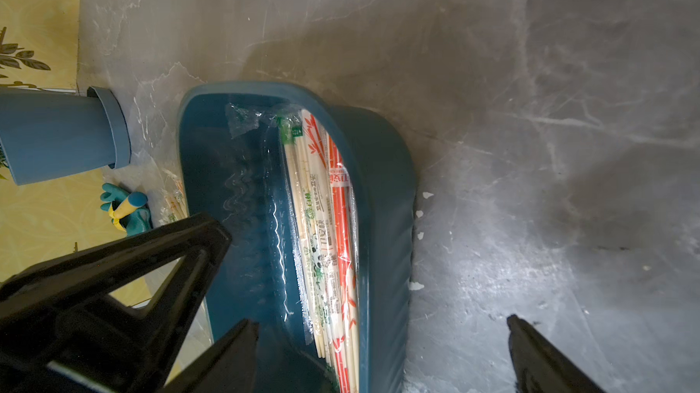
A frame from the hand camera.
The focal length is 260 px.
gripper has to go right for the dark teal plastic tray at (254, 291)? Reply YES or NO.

NO

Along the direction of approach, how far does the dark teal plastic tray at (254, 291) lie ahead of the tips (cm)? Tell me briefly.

10.9 centimetres forward.

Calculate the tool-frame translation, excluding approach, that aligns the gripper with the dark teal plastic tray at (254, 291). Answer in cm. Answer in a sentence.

Move 11.1 centimetres left and 10.2 centimetres down.

